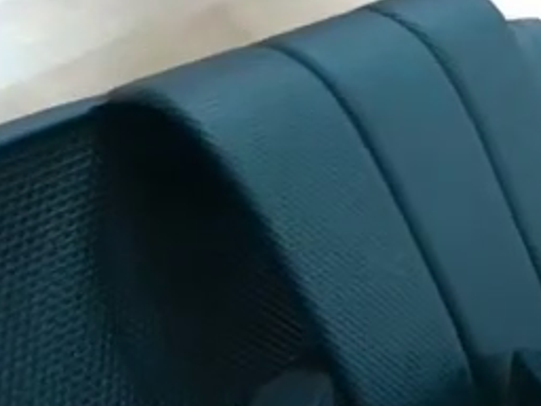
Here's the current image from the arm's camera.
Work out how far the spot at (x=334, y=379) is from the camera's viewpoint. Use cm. 9.8 cm.
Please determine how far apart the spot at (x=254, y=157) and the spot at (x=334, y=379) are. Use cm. 3.4 cm.
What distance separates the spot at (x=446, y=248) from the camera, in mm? 110 mm.
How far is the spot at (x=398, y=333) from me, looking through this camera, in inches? 4.1 in.
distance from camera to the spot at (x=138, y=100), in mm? 111 mm.
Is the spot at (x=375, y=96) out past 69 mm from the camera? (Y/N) Y.
